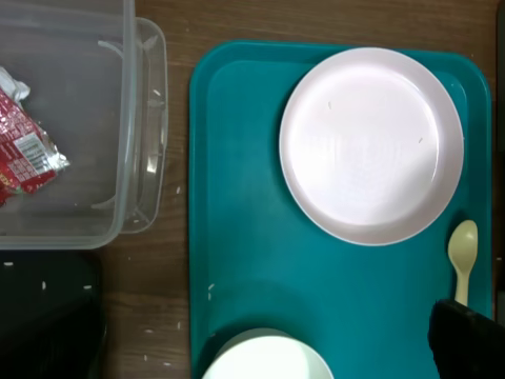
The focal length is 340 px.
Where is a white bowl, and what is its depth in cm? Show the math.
Position in the image: (370, 138)
Endpoints: (371, 48), (371, 244)
Span in the image = 244 - 48 = 196 px
Physical span ≈ 18.8 cm
Distance = focal length × physical span / span in the image = 340 × 18.8 / 196 = 32.6 cm
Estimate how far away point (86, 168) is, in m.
0.300
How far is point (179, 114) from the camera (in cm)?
31.4
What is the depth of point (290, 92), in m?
0.328
